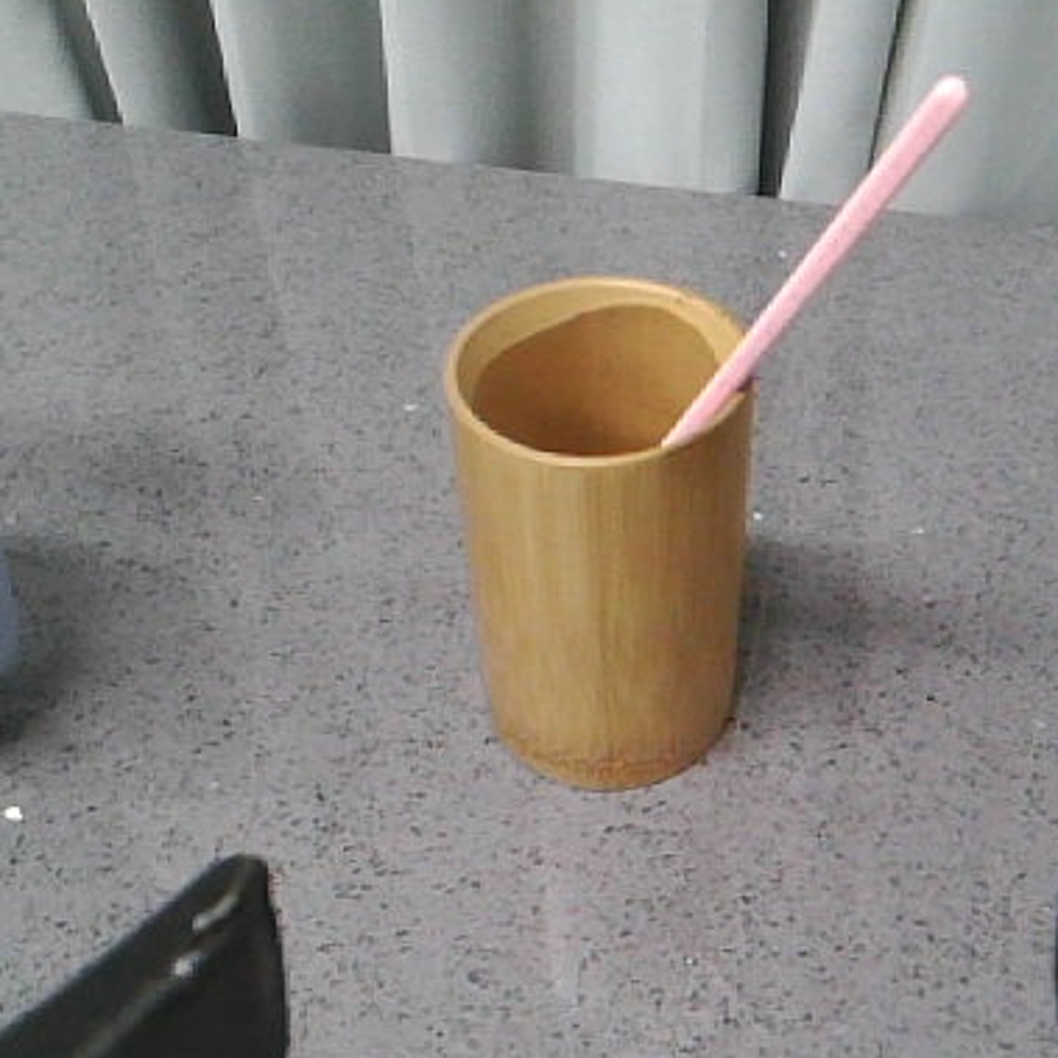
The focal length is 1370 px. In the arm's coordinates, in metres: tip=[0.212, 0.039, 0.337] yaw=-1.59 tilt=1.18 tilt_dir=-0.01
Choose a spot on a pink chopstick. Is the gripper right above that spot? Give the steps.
Pink chopstick: at (944, 99)
Spot straight below the gripper: below the picture
Offset right in the picture ≈ 0.054 m
Offset up in the picture ≈ 0.205 m
Picture right, in the arm's axes = (cos(yaw), sin(yaw)) = (cos(-1.59), sin(-1.59)) = (-0.019, -1.000)
Picture up, in the arm's axes = (-sin(yaw), cos(yaw)) = (1.000, -0.019)
Move = offset right × picture right + offset up × picture up = 0.054 × (-0.019, -1.000) + 0.205 × (1.000, -0.019) = (0.204, -0.058) m
Target = tip + move = (0.212, 0.039) + (0.204, -0.058) = (0.416, -0.019) m
Length of the move = √(0.204² + (-0.058)²) = 0.212 m
Lined up (within 0.02 m)? 0.212 ≥ 0.02, so no
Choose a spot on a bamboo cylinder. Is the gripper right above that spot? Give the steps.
Bamboo cylinder: at (604, 537)
Spot straight below the gripper: below the picture
Offset right in the picture ≈ -0.022 m
Offset up in the picture ≈ 0.188 m
Picture right, in the arm's axes = (cos(yaw), sin(yaw)) = (cos(-1.59), sin(-1.59)) = (-0.019, -1.000)
Picture up, in the arm's axes = (-sin(yaw), cos(yaw)) = (1.000, -0.019)
Move = offset right × picture right + offset up × picture up = -0.022 × (-0.019, -1.000) + 0.188 × (1.000, -0.019) = (0.188, 0.018) m
Target = tip + move = (0.212, 0.039) + (0.188, 0.018) = (0.400, 0.057) m
Length of the move = √(0.188² + 0.018²) = 0.189 m
Lined up (within 0.02 m)? 0.189 ≥ 0.02, so no
